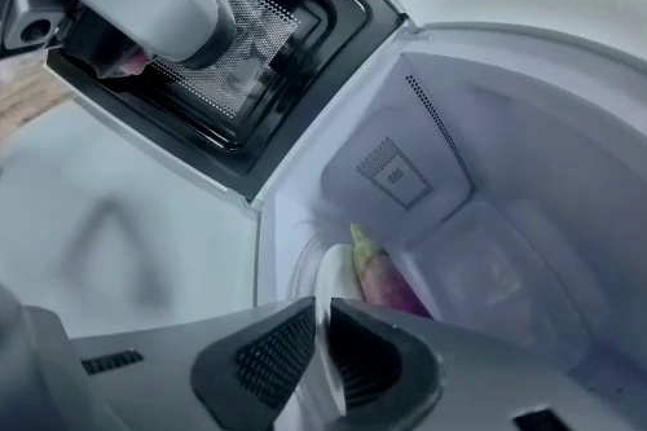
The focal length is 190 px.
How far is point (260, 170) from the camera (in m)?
0.200
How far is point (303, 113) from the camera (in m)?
0.167
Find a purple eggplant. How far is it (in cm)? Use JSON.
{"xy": [384, 278], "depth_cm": 14.0}
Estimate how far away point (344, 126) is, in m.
0.170
